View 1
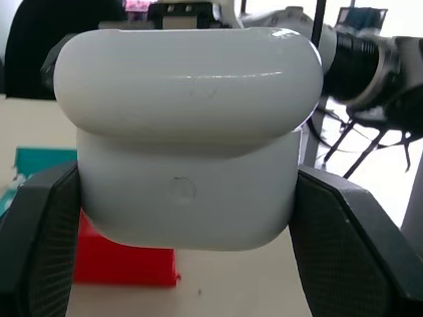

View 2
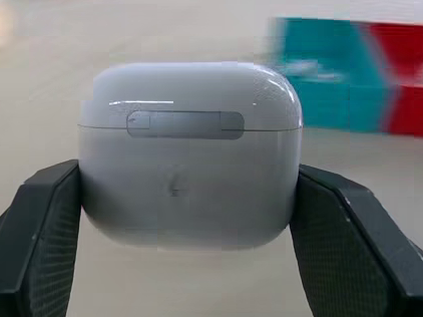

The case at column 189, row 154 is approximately 5.0 centimetres in width.
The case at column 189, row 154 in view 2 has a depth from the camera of 8.9 centimetres.
